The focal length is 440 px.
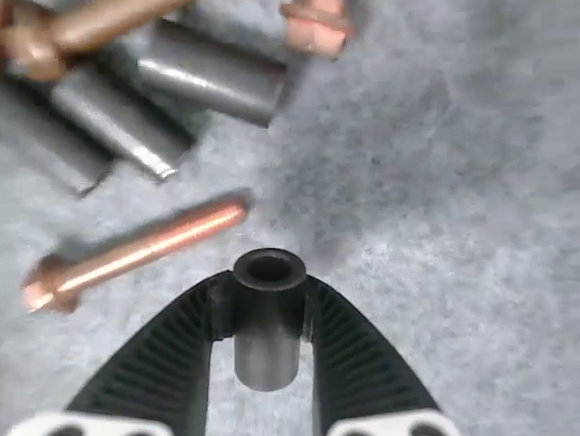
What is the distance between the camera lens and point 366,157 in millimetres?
134

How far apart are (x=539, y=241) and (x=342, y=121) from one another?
7.7cm

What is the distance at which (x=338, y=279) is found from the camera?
0.502 feet

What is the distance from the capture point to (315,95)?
0.13 metres

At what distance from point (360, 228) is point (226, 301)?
2.07 inches

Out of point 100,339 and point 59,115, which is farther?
point 100,339

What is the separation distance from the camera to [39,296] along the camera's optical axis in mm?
138

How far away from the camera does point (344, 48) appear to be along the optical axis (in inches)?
4.74

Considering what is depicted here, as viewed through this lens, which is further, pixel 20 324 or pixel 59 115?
pixel 20 324

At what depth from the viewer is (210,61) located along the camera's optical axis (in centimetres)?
10.8

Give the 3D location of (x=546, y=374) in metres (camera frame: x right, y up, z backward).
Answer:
(0.097, -0.059, -0.166)

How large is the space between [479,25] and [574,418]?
0.516 ft

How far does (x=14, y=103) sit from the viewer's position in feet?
0.38

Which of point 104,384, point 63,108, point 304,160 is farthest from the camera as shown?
point 304,160

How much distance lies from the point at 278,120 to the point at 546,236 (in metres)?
0.10

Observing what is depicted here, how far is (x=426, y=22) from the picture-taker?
11.7 centimetres

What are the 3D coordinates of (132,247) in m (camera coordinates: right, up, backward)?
(-0.050, -0.009, -0.140)
